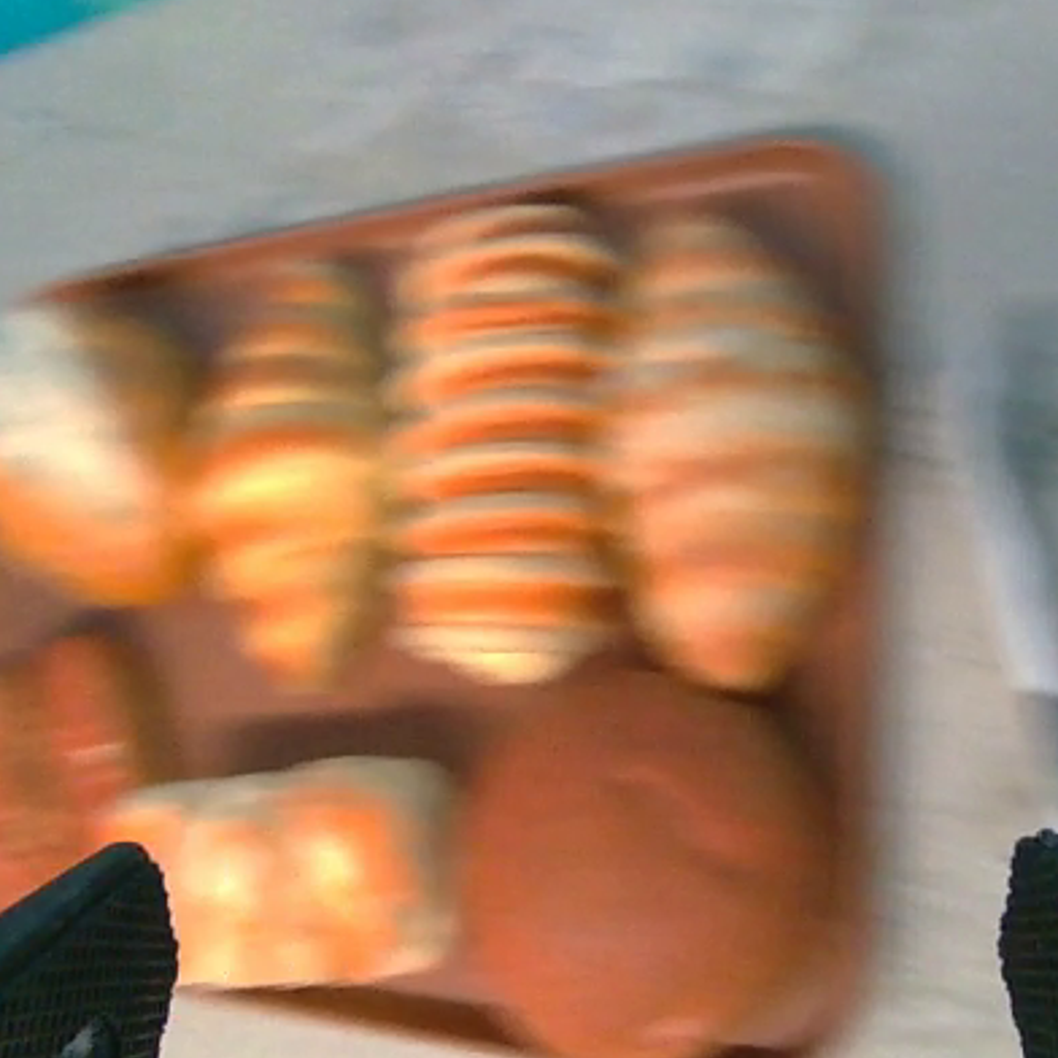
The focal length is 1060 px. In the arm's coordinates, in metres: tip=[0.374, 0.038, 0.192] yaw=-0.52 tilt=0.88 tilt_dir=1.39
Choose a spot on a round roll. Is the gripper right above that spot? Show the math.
Round roll: at (638, 865)
Spot straight below the gripper: (880, 893)
Offset right in the image ≈ -0.046 m
Offset up in the image ≈ 0.006 m
Image right, in the arm's axes = (cos(yaw), sin(yaw)) = (cos(-0.52), sin(-0.52)) = (0.868, -0.497)
Image up, in the arm's axes = (-sin(yaw), cos(yaw)) = (0.497, 0.868)
Move = offset right × image right + offset up × image up = -0.046 × (0.868, -0.497) + 0.006 × (0.497, 0.868) = (-0.037, 0.028) m
Goal = tip + move = (0.374, 0.038) + (-0.037, 0.028) = (0.337, 0.066) m
Length of the move = √((-0.037)² + 0.028²) = 0.046 m
Lined up (within 0.02 m)? 0.046 ≥ 0.02, so no
